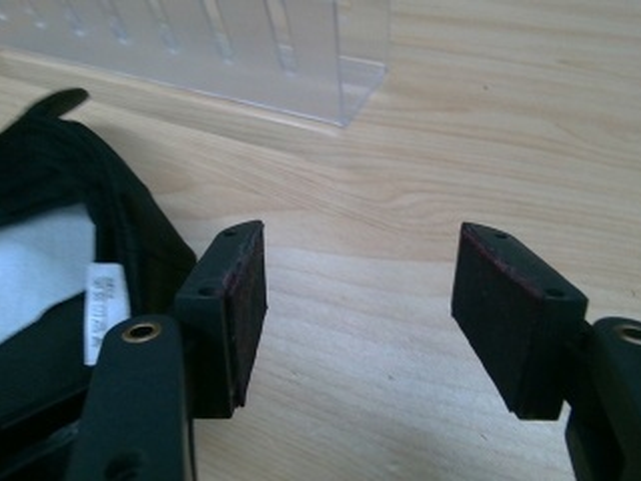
Which is farther away in this picture, the spot at column 553, row 403 or the spot at column 609, row 23?
Options: the spot at column 553, row 403 | the spot at column 609, row 23
the spot at column 609, row 23
Give an estimate of the distance between the spot at column 293, row 177 and the spot at column 555, row 265.
Options: 26.4cm | 12.2cm
12.2cm
Which of the spot at column 143, row 73 and the spot at column 273, row 409 is at the front, depth-wise?
Options: the spot at column 273, row 409 | the spot at column 143, row 73
the spot at column 273, row 409
Relative to the spot at column 555, row 265, how far back does the spot at column 365, row 193 sit?
Options: 3.2cm | 1.6cm | 0.8cm
3.2cm
is the spot at column 293, row 177 further away than 53cm from cam
Options: No | Yes
No
I need the actual distance from the spot at column 273, row 409 to the spot at column 365, row 193, not the on-screen one.
Options: 7.1cm | 10.3cm
10.3cm
Quick check: how far is the spot at column 553, row 403 from the spot at column 609, row 23?
Options: 29.9cm | 16.7cm | 96.4cm | 53.7cm
29.9cm
